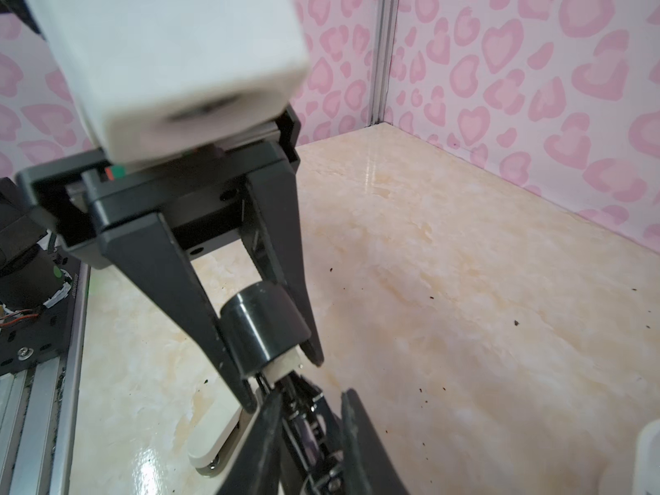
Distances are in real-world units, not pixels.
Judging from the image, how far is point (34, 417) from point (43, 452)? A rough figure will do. 4 centimeters.
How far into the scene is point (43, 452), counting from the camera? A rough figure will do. 23 centimeters.
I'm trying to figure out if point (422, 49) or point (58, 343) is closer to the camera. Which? Point (58, 343).
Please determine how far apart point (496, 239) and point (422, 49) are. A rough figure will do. 47 centimeters.
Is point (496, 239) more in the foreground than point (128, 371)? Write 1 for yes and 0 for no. 0
